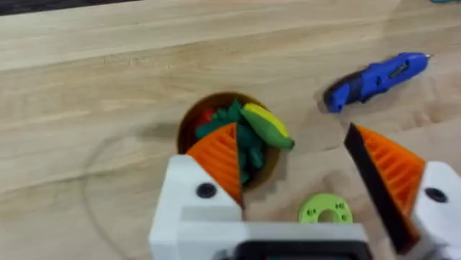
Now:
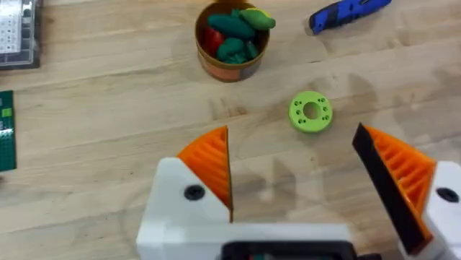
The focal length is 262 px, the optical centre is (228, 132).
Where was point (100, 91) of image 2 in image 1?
[39, 208]
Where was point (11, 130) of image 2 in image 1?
out of view
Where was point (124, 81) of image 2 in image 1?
[76, 192]
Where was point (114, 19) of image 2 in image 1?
[58, 96]
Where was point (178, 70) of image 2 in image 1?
[153, 170]
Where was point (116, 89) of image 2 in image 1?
[63, 205]
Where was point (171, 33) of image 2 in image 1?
[141, 115]
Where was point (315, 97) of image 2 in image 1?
[331, 202]
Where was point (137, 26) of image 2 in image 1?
[92, 106]
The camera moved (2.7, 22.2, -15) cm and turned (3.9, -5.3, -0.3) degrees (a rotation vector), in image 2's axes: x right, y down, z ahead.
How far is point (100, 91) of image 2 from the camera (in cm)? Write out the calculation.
Match in image 1: (39, 208)
Lens distortion: small
Corrected for the turn = (39, 208) rotated by (-3.9, 5.3, 0.3) degrees = (70, 222)
Shift in y = 222 − 91 = 131 px
Pixels from centre = 222 − 132 = 90 px
Depth = (focal length × move down − pixels from centre × move ahead) ÷ shift = (262 × 22.2 − 90 × (-15)) ÷ 131 = (5816.4 − (-1350)) ÷ 131 = 7166.4 ÷ 131 = 54.7 cm
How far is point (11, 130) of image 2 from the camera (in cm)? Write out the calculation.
Match in image 1: out of view, so can't triangulate
Estimated depth ≈ 51.5 cm
